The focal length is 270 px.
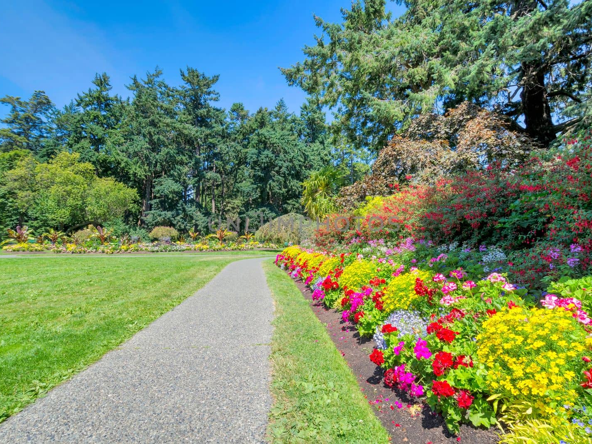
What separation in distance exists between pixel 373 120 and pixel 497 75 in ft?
15.8

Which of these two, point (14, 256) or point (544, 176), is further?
point (14, 256)

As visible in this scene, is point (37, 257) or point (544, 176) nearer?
point (544, 176)

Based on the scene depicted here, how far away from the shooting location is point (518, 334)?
176cm

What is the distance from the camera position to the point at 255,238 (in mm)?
21632

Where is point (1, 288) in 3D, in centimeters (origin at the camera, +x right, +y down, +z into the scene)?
(-645, 145, 614)

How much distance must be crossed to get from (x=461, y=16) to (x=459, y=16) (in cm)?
7

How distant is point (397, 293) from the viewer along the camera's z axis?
10.5ft

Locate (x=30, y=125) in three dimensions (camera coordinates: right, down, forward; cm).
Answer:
(-3085, -1116, 3249)

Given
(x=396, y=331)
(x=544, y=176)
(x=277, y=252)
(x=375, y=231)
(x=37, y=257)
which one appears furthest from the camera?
(x=277, y=252)

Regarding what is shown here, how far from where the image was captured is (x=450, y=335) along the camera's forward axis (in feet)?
6.97

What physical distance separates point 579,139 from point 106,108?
3977 centimetres

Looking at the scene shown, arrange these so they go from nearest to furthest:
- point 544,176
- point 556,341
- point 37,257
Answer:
point 556,341, point 544,176, point 37,257

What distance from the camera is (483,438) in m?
1.72

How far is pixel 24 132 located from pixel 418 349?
45628mm

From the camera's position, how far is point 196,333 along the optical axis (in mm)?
3751

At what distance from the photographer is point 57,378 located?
99.8 inches

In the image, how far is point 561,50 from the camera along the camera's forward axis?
760 centimetres

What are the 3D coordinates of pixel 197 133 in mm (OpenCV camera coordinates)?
(-9685, -8770, 27269)

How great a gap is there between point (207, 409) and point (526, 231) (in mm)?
5023

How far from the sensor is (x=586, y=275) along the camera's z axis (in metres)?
2.58

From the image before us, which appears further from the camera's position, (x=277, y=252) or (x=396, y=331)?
(x=277, y=252)

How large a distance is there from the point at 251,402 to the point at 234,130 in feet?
107
